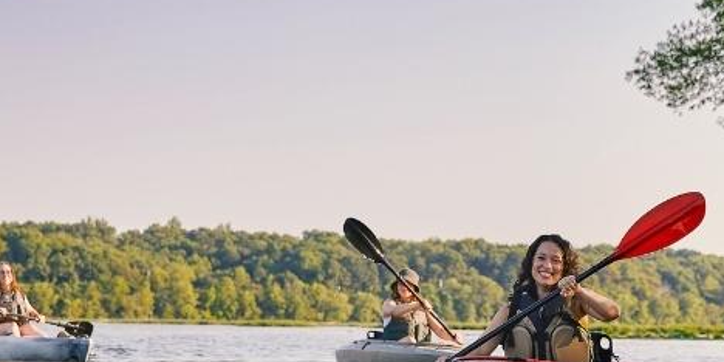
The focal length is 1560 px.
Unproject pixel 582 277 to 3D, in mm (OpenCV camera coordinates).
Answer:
(1777, 780, 12572)

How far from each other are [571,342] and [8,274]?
1283cm

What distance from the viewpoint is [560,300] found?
13.0m

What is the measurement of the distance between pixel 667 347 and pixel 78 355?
105 feet

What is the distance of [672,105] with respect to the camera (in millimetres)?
24701

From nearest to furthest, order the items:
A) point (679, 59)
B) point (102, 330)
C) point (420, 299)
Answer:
point (420, 299)
point (679, 59)
point (102, 330)

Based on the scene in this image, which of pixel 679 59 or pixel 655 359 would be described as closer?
pixel 679 59

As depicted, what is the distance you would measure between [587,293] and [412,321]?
10511mm

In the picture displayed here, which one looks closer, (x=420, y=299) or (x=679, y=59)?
(x=420, y=299)

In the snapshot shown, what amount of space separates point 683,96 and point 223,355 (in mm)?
14705

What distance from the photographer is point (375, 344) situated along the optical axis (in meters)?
22.8

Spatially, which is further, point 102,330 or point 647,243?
point 102,330

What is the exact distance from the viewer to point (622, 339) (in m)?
69.0

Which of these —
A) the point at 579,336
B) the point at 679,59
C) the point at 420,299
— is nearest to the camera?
the point at 579,336

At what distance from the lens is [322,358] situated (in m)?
34.7

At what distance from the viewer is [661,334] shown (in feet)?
252

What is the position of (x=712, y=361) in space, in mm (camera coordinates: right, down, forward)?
(7899, 4064, 35121)

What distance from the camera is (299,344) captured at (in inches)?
2037

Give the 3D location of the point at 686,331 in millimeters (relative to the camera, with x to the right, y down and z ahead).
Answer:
(15843, 7376, 76162)

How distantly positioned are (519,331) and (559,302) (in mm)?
454

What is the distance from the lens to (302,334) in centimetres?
7628

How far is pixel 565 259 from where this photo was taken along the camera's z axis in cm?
1311

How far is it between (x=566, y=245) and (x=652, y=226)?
1090 millimetres
